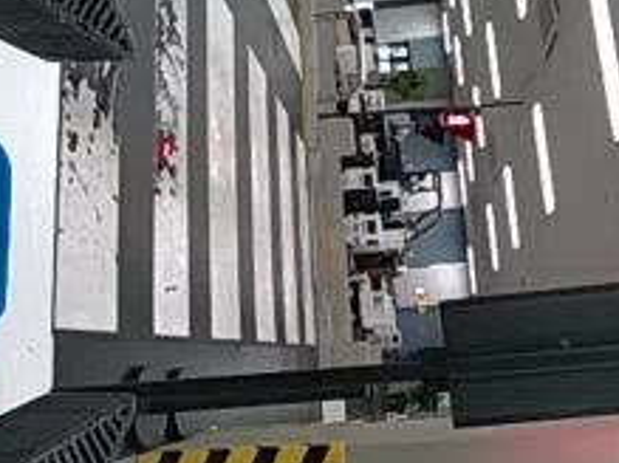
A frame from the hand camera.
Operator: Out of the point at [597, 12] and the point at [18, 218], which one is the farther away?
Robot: the point at [597, 12]
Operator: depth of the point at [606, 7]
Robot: 4.07 m
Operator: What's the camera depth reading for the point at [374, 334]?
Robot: 7.95 m
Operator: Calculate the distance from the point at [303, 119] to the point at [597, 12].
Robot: 3.15 m
